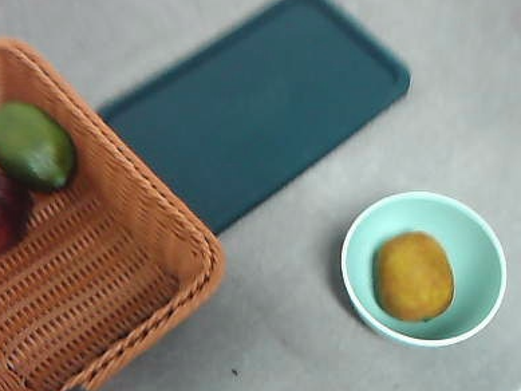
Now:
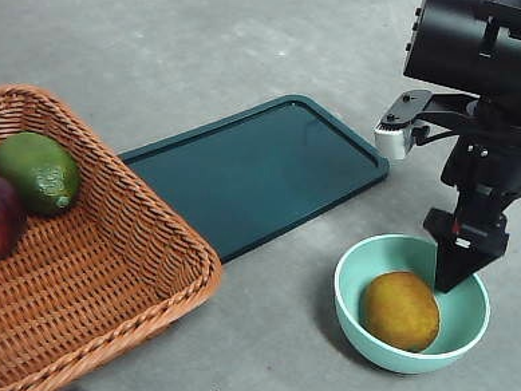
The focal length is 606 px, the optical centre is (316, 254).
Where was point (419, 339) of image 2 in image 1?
[431, 311]
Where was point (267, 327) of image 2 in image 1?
[279, 295]
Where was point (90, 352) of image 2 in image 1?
[103, 370]
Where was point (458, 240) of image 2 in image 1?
moved
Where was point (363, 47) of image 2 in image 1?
out of view
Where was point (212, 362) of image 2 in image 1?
[227, 339]
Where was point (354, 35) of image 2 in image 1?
out of view
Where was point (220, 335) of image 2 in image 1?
[233, 308]
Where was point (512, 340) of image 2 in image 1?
out of view
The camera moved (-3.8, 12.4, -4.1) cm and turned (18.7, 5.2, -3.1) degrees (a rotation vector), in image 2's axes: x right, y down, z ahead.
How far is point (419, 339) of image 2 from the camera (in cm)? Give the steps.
In image 1: (431, 311)
Lens distortion: small
Without the rotation = (431, 311) rotated by (-18.7, -5.2, 3.1) degrees = (373, 528)
Disparity in y = 528 − 339 = 189 px
Pixels from centre = 528 − 254 = 274 px
Depth = (focal length × move down − pixels from centre × move ahead) ÷ disparity = (606 × 12.4 − 274 × (-4.1)) ÷ 189 = (7514.4 − (-1123.4)) ÷ 189 = 8637.8 ÷ 189 = 45.7 cm
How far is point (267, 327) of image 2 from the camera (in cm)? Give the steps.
In image 1: (279, 295)
Lens distortion: small
Without the rotation = (279, 295) rotated by (-18.7, -5.2, 3.1) degrees = (210, 504)
Disparity in y = 504 − 327 = 177 px
Pixels from centre = 504 − 254 = 250 px
Depth = (focal length × move down − pixels from centre × move ahead) ÷ disparity = (606 × 12.4 − 250 × (-4.1)) ÷ 177 = (7514.4 − (-1025)) ÷ 177 = 8539.4 ÷ 177 = 48.2 cm
